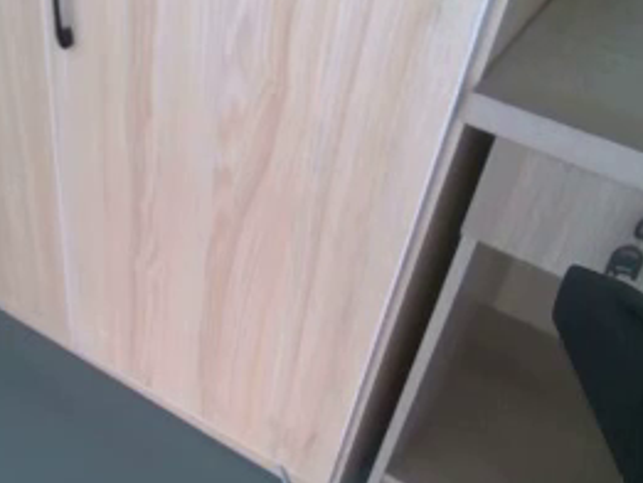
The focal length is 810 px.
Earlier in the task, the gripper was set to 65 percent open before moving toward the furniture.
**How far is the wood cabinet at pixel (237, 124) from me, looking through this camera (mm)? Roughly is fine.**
749 millimetres

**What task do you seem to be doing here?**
I seem to be working near some wooden furniture, perhaps about to open or reach into it, but the exact task isn't clear.

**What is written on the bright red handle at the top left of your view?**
The handle at the top left is black, not red, and no writing is visible on it.

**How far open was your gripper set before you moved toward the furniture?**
65 percent open

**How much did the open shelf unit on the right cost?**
I can't tell its price from the photo.

